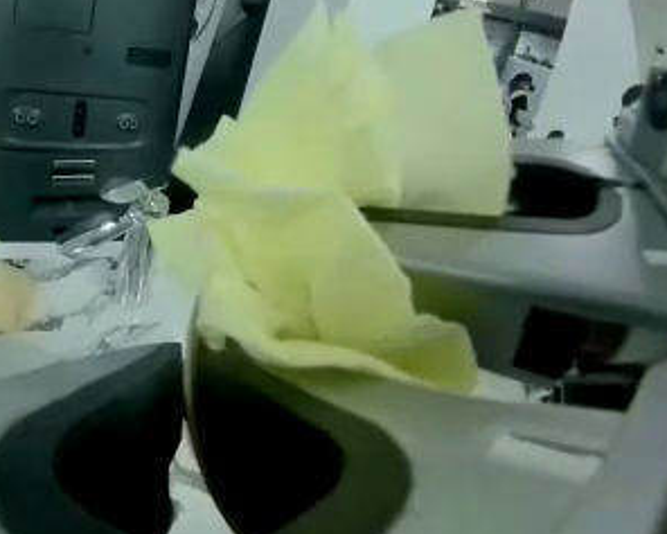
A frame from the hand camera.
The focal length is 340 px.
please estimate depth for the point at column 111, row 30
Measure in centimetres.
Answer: Its depth is about 46.0 centimetres.
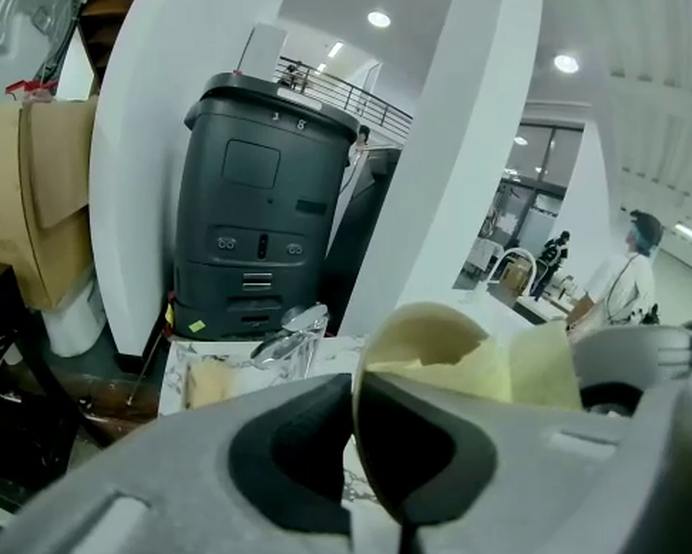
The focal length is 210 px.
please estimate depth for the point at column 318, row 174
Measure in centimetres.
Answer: Its depth is about 66.9 centimetres.
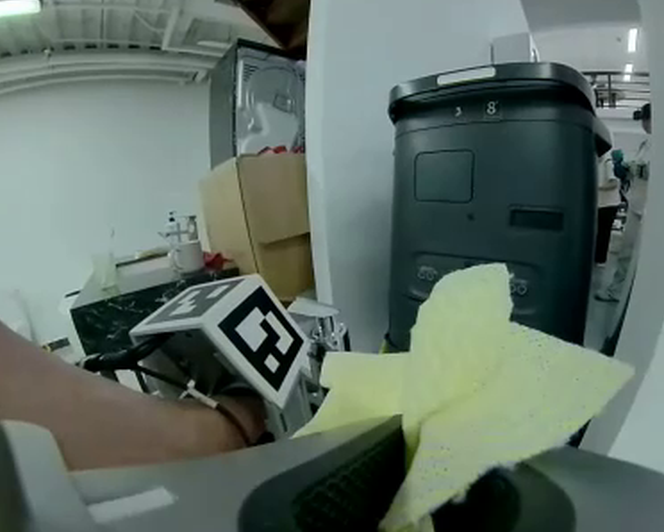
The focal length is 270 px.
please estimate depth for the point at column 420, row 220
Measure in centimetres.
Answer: Its depth is about 65.8 centimetres.
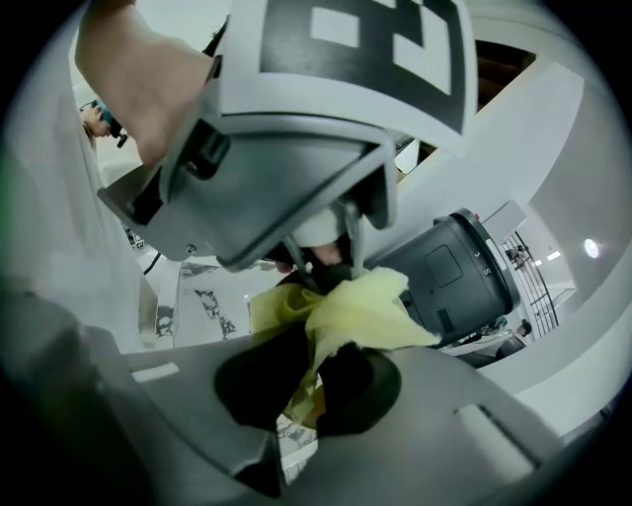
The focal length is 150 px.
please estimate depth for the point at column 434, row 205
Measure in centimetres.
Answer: Its depth is about 70.0 centimetres.
